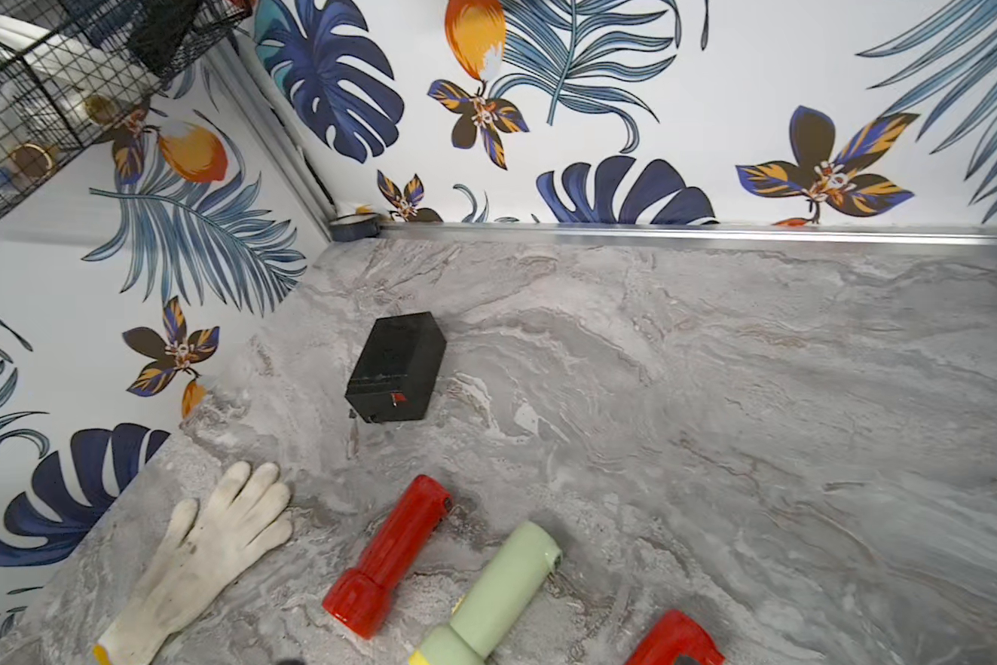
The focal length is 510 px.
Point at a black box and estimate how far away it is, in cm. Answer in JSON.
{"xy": [392, 382], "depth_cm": 48.2}
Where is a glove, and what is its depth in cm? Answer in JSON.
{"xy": [216, 539], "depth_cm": 50.6}
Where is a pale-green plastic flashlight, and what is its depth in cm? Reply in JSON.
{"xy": [457, 646], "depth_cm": 32.2}
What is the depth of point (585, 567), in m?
0.364
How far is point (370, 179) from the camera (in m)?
0.767
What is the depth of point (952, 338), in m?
0.363
